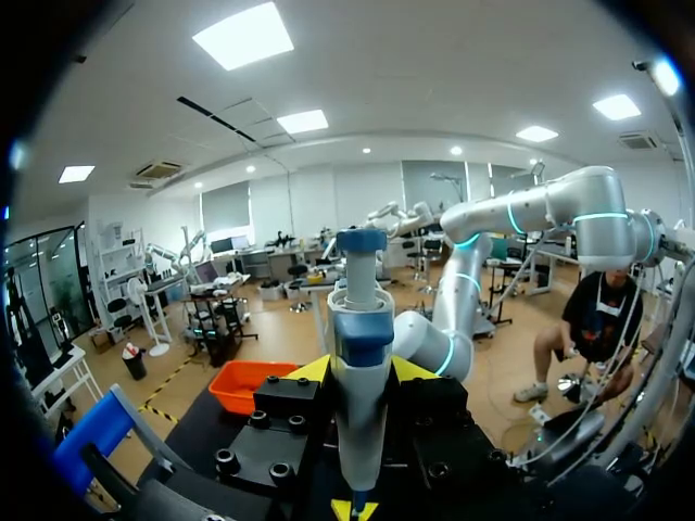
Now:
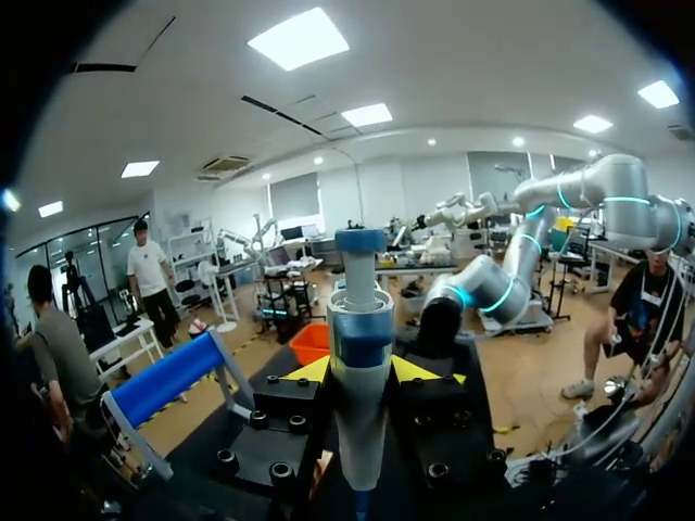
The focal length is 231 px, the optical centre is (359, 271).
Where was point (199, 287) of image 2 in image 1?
[131, 306]
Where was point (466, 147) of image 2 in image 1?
[401, 155]
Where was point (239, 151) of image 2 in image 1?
[172, 157]
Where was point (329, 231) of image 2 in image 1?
[259, 243]
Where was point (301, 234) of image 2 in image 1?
[231, 247]
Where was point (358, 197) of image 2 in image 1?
[289, 206]
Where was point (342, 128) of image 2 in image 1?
[276, 135]
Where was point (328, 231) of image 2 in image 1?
[258, 243]
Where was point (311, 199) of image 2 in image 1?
[241, 209]
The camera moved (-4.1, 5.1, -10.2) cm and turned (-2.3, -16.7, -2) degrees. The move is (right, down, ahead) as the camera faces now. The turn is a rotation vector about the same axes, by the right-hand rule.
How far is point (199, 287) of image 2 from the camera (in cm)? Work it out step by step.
Same point in image 1: (131, 306)
Lens distortion: too large to triangulate
Depth ~ 366.8 cm
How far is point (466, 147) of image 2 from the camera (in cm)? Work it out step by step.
Same point in image 1: (401, 155)
Lens distortion: too large to triangulate
Depth ~ 397.7 cm
